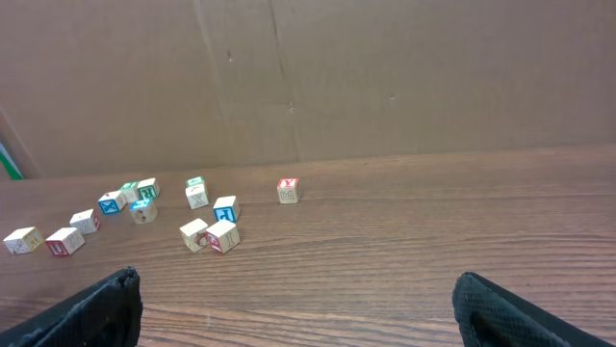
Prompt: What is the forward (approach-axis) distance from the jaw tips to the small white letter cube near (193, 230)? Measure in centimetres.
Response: Approx. 28.1cm.

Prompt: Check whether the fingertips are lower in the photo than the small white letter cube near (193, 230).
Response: Yes.

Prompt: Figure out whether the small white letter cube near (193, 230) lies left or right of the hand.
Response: My answer: left.

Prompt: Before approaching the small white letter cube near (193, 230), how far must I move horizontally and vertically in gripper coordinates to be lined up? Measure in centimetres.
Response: It's 15.4cm to the left and 17.8cm down in the gripper's frame.

